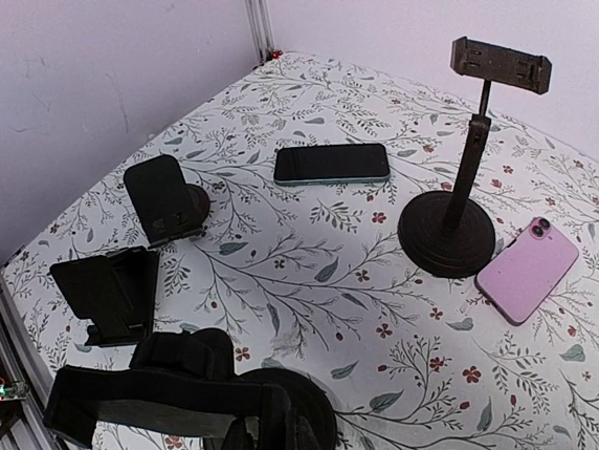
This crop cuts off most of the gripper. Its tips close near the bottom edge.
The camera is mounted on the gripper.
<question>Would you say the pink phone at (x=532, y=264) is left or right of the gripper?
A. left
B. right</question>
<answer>B</answer>
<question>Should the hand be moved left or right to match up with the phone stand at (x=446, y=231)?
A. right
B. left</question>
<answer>A</answer>
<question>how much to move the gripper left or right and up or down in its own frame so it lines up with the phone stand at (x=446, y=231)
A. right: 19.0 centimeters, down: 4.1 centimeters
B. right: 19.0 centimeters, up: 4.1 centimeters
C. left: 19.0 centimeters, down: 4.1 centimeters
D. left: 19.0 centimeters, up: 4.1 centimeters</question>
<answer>A</answer>
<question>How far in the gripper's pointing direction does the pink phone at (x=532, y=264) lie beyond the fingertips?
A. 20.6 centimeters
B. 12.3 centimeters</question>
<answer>A</answer>
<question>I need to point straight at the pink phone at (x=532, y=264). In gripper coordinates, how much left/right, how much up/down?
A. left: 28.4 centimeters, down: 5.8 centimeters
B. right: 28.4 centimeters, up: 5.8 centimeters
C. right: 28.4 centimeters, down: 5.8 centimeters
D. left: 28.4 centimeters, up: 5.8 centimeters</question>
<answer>C</answer>
